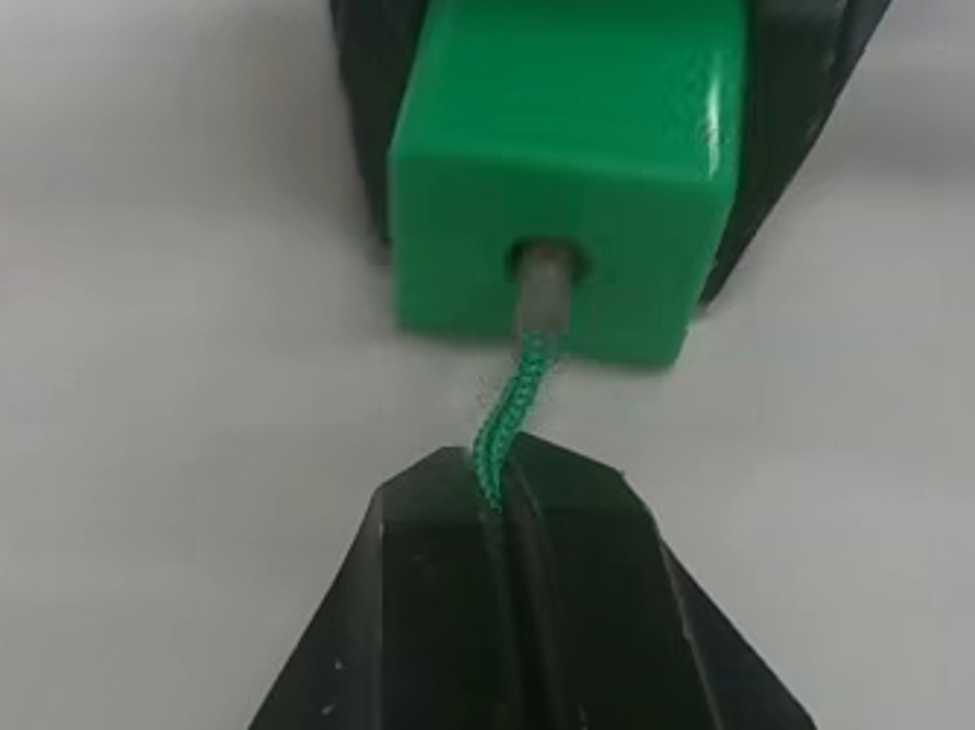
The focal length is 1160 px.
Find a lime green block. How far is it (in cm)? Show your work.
Position in the image: (579, 68)
Endpoints: (398, 125), (737, 167)
Apparent span = √((737 - 398)² + (167 - 125)²) = 342 px
Physical span ≈ 2.9 cm
Depth = focal length × physical span / apparent span = 1160 × 2.9 / 342 = 9.8 cm
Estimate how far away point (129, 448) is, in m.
0.111
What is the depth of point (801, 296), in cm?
11.9
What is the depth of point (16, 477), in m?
0.110
